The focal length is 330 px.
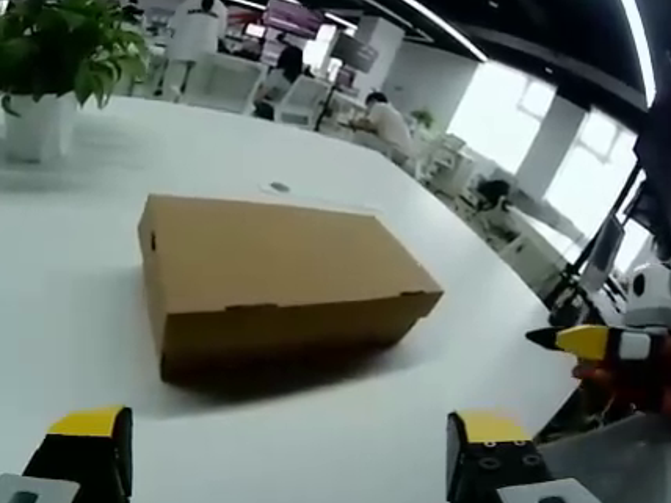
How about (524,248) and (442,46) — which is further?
(442,46)

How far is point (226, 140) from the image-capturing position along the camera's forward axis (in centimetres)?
77.8

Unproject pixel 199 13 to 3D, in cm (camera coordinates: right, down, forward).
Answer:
(-94.7, -189.0, 193.9)

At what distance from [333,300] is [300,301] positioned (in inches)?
1.24

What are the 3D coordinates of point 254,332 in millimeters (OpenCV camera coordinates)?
(-62, 64, 249)

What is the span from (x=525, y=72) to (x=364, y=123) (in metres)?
3.525

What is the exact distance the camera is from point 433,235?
0.809 meters

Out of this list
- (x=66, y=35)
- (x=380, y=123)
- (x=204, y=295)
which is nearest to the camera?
(x=204, y=295)

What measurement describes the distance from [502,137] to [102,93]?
18.947 feet

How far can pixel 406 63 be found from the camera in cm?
626.0

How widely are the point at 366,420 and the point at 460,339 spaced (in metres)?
0.251

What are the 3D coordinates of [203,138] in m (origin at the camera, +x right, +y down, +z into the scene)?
(-0.311, -0.281, 0.731)

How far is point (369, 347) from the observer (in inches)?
14.87

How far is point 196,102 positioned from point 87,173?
176.6 cm

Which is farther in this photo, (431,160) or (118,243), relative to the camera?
(431,160)

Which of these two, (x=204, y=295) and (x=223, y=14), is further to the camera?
(x=223, y=14)

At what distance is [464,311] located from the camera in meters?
0.565

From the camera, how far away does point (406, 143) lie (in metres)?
3.506

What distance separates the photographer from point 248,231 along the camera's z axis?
0.992ft

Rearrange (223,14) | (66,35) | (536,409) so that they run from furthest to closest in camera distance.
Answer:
(223,14) → (536,409) → (66,35)

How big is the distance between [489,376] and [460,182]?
4.817 m

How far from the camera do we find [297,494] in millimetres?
206

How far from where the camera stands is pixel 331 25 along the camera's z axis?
5.918 meters
